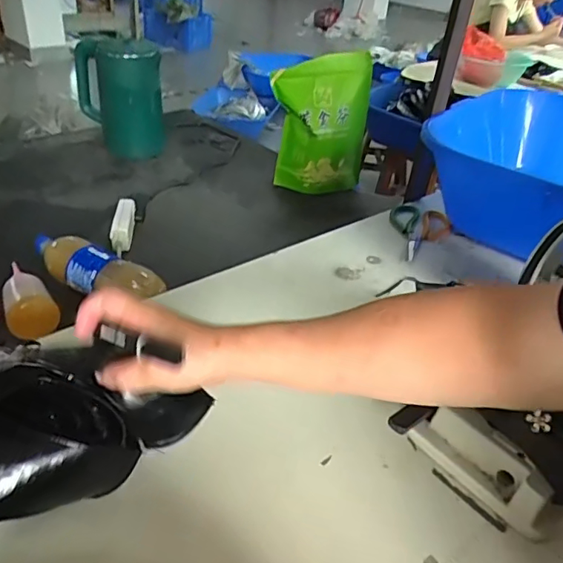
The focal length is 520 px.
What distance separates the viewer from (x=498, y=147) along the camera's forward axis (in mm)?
1029

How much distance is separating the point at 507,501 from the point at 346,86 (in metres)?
0.751

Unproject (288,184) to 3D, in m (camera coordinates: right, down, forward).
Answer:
(0.016, -0.206, 1.097)

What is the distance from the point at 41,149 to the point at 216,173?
1.241ft

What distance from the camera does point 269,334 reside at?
15.51 inches

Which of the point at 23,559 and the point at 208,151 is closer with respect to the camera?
the point at 23,559

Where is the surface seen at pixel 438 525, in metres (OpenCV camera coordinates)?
(0.141, 0.219, 0.468)

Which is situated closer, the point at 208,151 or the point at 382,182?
the point at 208,151

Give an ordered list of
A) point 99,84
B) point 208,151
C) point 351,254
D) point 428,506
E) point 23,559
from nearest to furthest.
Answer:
point 23,559 < point 428,506 < point 351,254 < point 99,84 < point 208,151

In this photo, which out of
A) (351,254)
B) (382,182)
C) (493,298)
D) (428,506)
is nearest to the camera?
(493,298)

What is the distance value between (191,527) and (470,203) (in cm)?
63.6

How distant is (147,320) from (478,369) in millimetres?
238

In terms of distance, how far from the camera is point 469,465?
1.668 ft

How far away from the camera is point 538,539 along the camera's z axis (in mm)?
458

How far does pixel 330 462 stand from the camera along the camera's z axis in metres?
0.512

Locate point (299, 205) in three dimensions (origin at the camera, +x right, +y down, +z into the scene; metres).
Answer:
(0.037, -0.160, 1.085)

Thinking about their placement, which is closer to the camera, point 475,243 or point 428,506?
point 428,506

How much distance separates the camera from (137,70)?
106.3cm

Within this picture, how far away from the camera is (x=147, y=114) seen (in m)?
1.180

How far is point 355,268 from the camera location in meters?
0.783

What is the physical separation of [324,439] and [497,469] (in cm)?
16.6

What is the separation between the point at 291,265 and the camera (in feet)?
2.542

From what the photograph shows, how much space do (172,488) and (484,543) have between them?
0.281m
